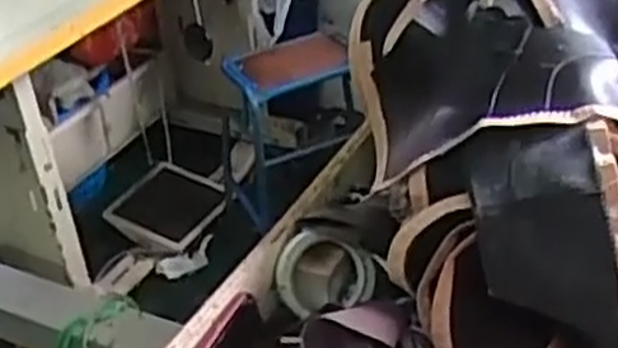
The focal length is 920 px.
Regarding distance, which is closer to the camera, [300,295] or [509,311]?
[509,311]

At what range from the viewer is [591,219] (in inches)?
30.04

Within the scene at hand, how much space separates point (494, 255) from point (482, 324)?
81 mm

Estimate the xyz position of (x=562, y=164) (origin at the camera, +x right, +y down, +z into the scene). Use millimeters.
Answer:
(217, -8, 787)

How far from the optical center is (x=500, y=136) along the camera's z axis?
0.80m

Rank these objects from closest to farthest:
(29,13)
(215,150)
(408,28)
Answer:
(408,28), (29,13), (215,150)

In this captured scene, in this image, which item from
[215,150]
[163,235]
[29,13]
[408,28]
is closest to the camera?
[408,28]

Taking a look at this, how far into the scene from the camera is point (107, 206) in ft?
7.03

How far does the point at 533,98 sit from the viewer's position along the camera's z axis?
828 millimetres

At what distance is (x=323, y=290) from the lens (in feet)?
3.05

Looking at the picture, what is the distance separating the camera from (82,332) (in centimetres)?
162.2

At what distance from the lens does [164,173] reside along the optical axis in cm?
224.8

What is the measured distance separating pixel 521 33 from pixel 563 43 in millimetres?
41

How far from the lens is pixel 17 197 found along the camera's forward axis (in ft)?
5.79

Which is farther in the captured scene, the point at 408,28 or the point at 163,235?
the point at 163,235

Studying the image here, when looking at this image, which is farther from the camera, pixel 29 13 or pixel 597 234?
pixel 29 13

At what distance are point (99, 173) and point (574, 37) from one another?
4.970 ft

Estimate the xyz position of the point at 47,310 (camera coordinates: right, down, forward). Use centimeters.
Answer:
(-48.0, 25.1, 166.8)

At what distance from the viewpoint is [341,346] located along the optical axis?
0.76 m

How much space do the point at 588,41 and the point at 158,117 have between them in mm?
1580

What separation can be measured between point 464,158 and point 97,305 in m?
1.02

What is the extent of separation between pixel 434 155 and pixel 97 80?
155.0cm

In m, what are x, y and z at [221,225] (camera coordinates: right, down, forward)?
(-0.212, 0.126, 2.222)
